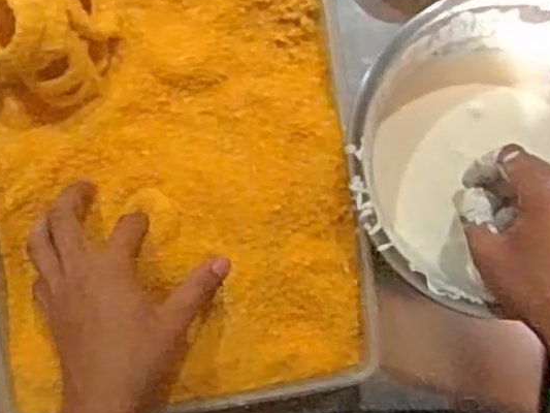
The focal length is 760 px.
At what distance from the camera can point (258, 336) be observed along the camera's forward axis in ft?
1.848

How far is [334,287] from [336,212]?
57 millimetres

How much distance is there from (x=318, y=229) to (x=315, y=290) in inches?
1.83

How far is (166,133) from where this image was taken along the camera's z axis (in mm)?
571

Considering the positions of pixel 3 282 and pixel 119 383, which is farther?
pixel 3 282

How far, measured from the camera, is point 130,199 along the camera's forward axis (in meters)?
0.570

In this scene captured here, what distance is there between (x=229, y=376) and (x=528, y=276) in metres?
0.222

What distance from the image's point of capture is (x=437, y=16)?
554 millimetres

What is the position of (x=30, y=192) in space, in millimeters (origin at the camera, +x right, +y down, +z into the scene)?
(-186, -10, 578)

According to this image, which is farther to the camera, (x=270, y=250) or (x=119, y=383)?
(x=270, y=250)

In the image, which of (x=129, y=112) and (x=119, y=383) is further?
(x=129, y=112)

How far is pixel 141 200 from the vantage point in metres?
0.568

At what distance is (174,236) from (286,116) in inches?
4.89

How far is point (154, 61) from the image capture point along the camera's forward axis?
576mm

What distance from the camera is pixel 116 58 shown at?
0.595 metres

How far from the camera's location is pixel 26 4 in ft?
1.740

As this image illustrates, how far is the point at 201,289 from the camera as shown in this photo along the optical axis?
543 mm

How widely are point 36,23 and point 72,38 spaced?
30 millimetres

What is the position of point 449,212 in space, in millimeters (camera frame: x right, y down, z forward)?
(139, 5, 609)

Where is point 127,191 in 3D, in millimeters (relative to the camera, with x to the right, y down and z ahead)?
(-111, -11, 572)

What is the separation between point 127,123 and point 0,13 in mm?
115
